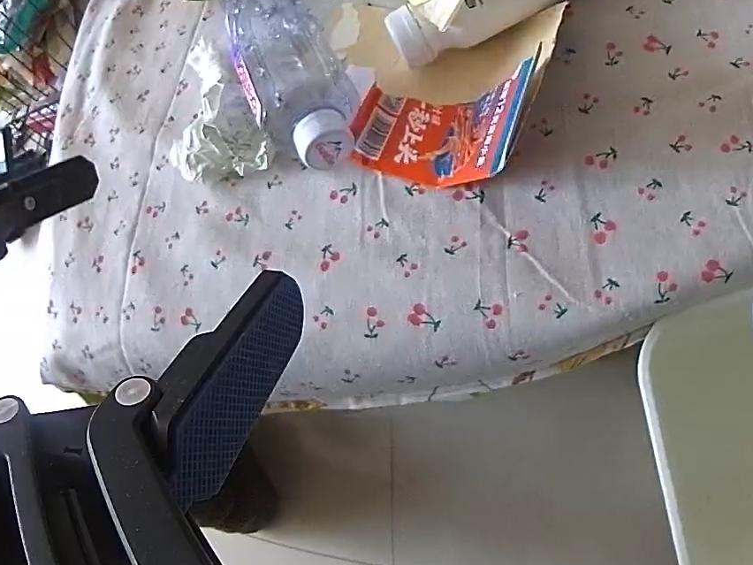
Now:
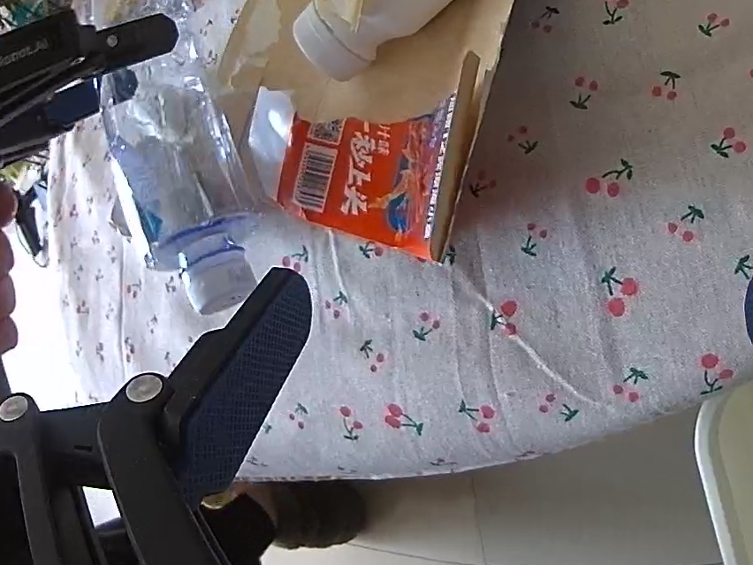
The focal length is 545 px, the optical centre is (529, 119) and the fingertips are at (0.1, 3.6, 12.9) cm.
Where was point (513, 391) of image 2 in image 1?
[520, 292]
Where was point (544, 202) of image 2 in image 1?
[555, 168]
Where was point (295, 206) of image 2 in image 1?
[355, 152]
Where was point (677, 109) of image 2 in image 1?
[649, 120]
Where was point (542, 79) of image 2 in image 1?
[560, 91]
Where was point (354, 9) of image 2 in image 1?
[447, 16]
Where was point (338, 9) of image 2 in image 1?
[429, 15]
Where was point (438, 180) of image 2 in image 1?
[489, 139]
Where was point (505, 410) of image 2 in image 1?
[511, 307]
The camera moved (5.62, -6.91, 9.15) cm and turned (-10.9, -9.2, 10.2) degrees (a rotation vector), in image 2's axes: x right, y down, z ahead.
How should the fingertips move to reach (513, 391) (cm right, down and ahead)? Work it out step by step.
Match in image 1: (520, 292)
Lens distortion: too large to triangulate
Depth by eye ≈ 18.6 cm
Right of the camera ≈ -0.6 cm
Down from the camera ≈ 10.2 cm
From the fingertips = (right, down, depth) − fingertips = (-0.6, 10.2, 18.6) − (0.1, 3.6, 12.9) = (-0.7, 6.6, 5.7) cm
Between the fingers? no
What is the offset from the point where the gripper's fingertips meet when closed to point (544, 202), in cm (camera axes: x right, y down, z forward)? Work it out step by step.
Match in image 1: (555, 168)
Lens distortion: small
With the camera's turn undone = (555, 168) rotated by (10.9, 9.2, -10.2) degrees = (643, 51)
Parallax in y = 51 − 202 = -151 px
Pixels from centre = 51 − 119 = -68 px
Depth = (focal length × move down − pixels from centre × move ahead) / parallax = (545 × (-6.91) − (-68) × 9.15) / (-151) = (-3765.95 − (-622.2)) / (-151) = -3143.75 / (-151) = 20.8 cm
Right of the camera = (x − centre x) × depth / focal length = (544 − 529) × 20.8 / 545 = 0.6 cm
Down from the camera = (y − centre y) × depth / focal length = (202 − 119) × 20.8 / 545 = 3.2 cm
From the fingertips = (right, down, depth) − fingertips = (0.6, 3.2, 20.8) − (0.1, 3.6, 12.9) = (0.5, -0.4, 7.9) cm
Between the fingers? no
